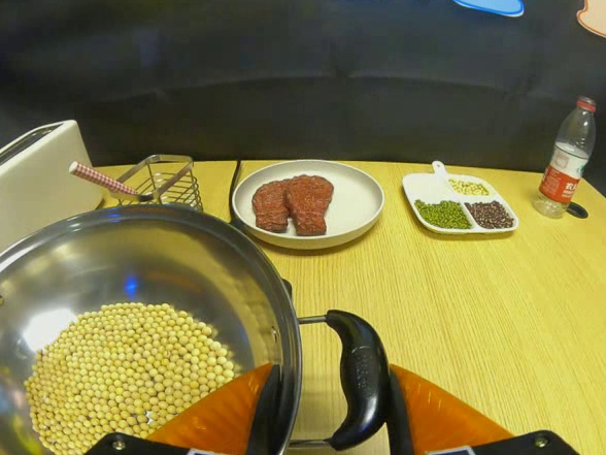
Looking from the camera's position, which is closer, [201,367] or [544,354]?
[201,367]

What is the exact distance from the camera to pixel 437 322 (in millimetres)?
294

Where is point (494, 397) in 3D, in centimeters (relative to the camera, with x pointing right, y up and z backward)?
(16.2, -16.6, -21.4)

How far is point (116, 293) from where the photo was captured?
0.749 feet

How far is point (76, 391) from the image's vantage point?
0.517 ft

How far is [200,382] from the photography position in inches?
6.85

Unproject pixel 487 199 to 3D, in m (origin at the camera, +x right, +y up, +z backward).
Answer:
(0.284, 0.050, -0.452)

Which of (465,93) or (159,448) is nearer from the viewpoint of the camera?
(159,448)

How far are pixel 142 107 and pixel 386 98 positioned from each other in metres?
0.446

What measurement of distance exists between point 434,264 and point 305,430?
252 millimetres

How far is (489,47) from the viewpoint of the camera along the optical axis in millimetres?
419

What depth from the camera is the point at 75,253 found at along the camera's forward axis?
221 millimetres

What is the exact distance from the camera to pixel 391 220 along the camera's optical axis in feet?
1.436

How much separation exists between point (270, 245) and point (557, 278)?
1.211 ft

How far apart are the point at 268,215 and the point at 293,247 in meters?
0.069

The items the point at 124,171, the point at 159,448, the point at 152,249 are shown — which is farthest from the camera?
the point at 124,171

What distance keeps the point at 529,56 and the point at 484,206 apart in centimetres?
34.1

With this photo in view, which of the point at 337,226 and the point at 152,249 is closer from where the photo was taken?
the point at 152,249

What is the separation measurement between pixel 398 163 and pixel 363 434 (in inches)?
21.64

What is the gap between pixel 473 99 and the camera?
486 mm

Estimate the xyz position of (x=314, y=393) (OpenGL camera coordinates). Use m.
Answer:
(0.008, -0.152, -0.237)

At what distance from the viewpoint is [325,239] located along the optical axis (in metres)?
0.362

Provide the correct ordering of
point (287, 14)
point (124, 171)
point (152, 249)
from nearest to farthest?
1. point (152, 249)
2. point (287, 14)
3. point (124, 171)
